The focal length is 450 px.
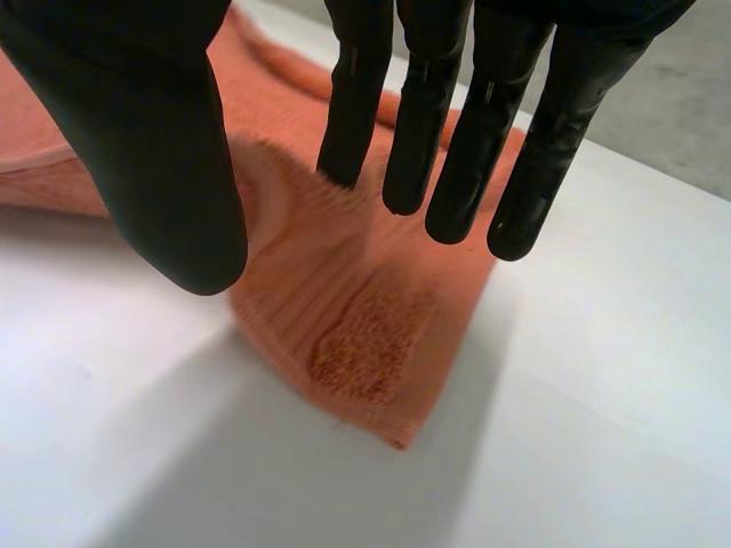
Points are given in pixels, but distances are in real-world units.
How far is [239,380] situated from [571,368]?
13.7 centimetres

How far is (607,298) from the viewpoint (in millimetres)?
243

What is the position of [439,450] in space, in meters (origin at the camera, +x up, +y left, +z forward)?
(-0.056, -0.024, 0.140)

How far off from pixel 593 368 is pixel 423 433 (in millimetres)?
96

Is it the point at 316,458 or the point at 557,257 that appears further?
the point at 557,257

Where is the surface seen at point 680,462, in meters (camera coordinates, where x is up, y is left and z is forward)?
(-0.072, -0.120, 0.167)

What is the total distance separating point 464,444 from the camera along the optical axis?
144 millimetres

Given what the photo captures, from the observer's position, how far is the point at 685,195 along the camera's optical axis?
514 millimetres

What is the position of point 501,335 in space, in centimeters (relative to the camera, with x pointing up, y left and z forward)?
(-2.8, -6.0, 19.3)

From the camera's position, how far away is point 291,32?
0.57 meters

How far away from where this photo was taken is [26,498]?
0.328 feet

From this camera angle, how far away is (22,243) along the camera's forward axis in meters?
0.15

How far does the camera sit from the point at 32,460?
10.6 cm

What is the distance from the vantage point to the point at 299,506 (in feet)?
0.38

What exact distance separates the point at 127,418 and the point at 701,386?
240mm

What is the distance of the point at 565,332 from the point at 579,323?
1.4cm

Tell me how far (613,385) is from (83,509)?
0.19 meters

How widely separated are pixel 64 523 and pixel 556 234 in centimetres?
28.3

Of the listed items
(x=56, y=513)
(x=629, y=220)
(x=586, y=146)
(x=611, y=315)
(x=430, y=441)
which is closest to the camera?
(x=56, y=513)

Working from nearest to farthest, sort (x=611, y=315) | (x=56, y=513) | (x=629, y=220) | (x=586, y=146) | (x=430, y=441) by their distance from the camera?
1. (x=56, y=513)
2. (x=430, y=441)
3. (x=611, y=315)
4. (x=629, y=220)
5. (x=586, y=146)

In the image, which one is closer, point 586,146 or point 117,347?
point 117,347

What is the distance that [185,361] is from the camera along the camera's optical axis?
13.6 centimetres

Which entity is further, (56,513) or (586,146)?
(586,146)
